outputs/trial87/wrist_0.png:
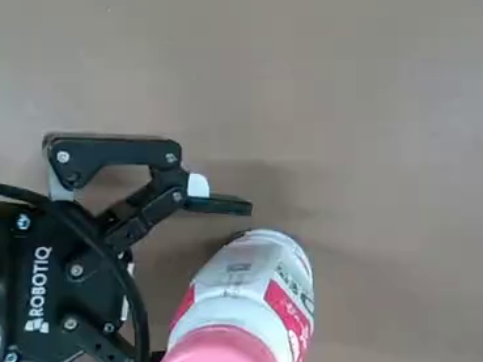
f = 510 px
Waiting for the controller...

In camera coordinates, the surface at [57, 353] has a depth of 7.8 in.
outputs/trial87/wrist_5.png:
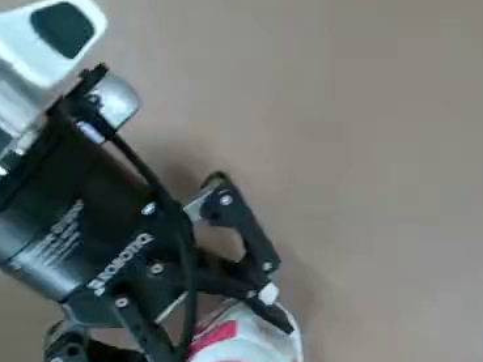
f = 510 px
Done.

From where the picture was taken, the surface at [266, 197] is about 14.4 in away.
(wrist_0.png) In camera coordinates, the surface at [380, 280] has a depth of 13.1 in.
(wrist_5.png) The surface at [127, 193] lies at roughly 8.2 in from the camera.
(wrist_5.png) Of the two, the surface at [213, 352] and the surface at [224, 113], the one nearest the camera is the surface at [213, 352].
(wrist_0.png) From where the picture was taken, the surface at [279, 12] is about 13.3 in away.
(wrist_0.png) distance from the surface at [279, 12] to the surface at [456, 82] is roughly 4.9 in
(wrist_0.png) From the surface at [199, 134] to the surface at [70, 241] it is 6.2 in.
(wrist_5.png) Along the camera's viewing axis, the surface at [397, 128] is 14.3 in out.
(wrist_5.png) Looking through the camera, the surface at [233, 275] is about 9.2 in away.
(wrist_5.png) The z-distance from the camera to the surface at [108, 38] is 15.5 in.
